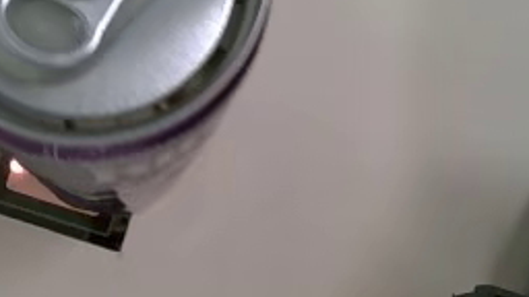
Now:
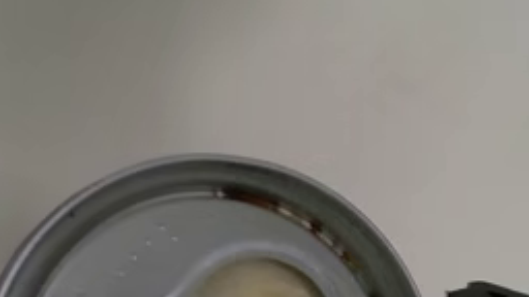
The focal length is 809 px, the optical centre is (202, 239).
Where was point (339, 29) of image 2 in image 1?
out of view
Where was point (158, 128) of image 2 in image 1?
out of view
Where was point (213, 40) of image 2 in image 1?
out of view
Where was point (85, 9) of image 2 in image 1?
out of view
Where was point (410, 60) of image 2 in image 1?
out of view
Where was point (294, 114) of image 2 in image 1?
out of view
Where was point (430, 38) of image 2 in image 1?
out of view
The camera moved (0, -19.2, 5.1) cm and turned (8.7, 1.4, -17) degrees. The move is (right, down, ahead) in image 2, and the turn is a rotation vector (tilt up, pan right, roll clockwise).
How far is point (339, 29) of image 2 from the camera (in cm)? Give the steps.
Same point in image 1: out of view, so can't triangulate
Depth ≈ 26.2 cm
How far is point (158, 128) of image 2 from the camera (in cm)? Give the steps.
Same point in image 1: out of view, so can't triangulate
Depth ≈ 24.9 cm
